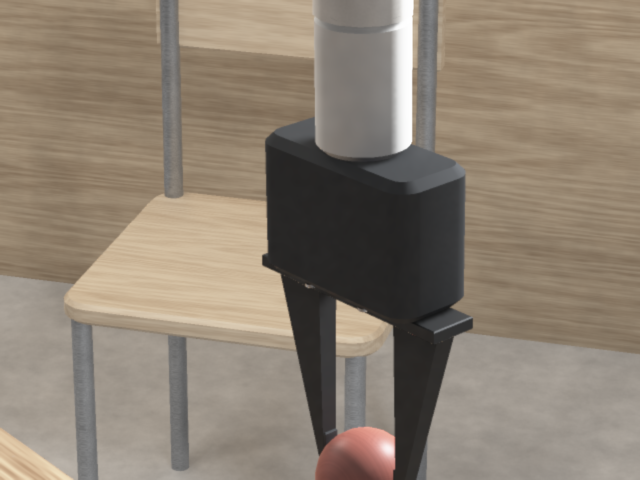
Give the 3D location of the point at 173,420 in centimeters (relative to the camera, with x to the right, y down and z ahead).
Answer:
(-22.6, 27.9, 347.8)

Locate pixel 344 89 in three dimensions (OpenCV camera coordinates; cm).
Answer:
(1.0, -6.2, 92.5)

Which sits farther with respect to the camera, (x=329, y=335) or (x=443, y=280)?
(x=329, y=335)

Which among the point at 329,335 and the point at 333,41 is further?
the point at 329,335

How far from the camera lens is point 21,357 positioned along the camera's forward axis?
3873 millimetres

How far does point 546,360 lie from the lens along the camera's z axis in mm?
3870

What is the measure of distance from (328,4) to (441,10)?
2.216m

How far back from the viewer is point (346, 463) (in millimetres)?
998

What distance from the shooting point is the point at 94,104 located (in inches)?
157.30

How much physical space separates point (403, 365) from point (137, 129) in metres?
3.056

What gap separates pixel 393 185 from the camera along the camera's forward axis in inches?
36.13

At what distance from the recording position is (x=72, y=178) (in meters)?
4.066

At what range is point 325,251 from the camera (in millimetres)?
959

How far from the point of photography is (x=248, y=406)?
3710 mm

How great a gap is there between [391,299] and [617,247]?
9.618 feet

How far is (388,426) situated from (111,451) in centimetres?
45.0

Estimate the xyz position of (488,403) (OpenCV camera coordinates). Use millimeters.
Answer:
(279, 270, 3724)

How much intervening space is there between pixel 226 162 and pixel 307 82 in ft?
0.725

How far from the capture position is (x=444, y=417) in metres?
3.678

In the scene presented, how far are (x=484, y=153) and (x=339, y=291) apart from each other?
2.886 metres

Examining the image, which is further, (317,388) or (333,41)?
(317,388)
